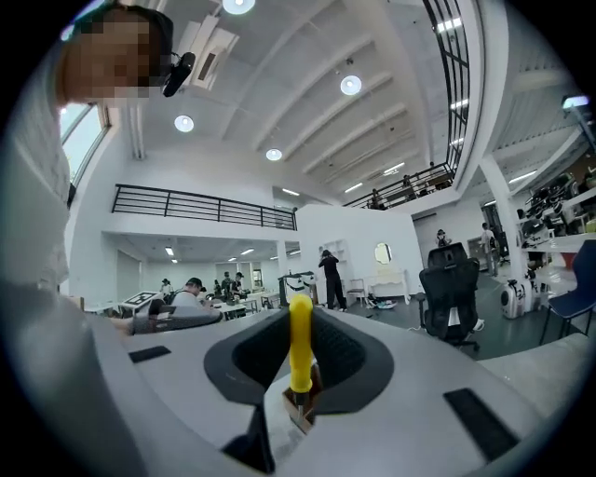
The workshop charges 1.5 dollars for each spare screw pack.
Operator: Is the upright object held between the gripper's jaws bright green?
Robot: No, the upright object between the jaws is yellow.
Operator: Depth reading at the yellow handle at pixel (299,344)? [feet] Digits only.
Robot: 0.3
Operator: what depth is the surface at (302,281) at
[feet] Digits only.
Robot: 14.8
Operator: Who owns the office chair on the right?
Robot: Can't tell from the photo.
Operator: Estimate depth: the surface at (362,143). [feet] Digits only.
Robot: 17.0
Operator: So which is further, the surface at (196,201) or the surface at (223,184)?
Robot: surface at (223,184)
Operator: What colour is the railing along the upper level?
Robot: Black.
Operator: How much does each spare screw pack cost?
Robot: 1.5 dollars.
